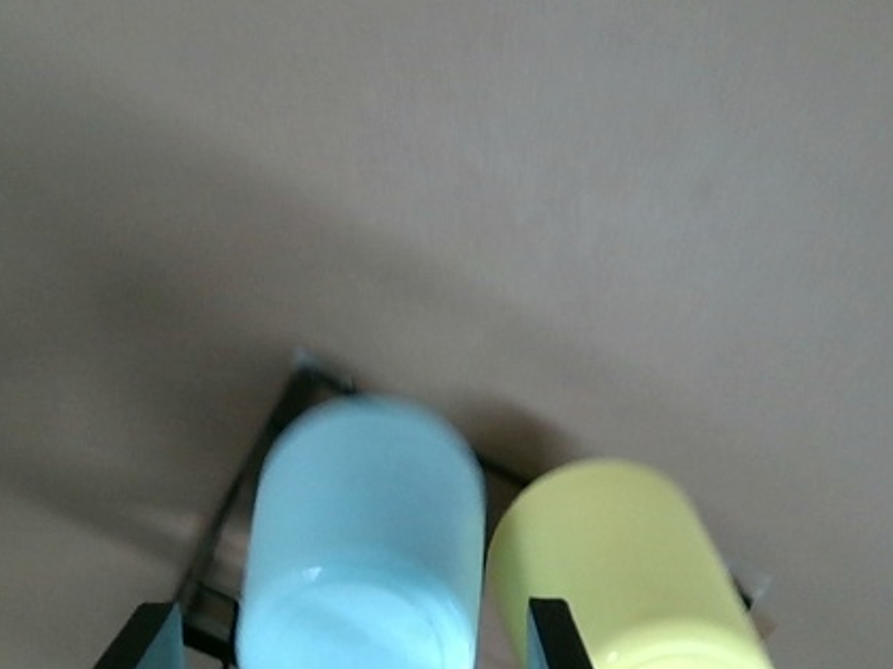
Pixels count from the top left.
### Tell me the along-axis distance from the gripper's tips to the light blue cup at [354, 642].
31 millimeters

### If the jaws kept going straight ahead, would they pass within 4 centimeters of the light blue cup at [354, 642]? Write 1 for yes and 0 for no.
1

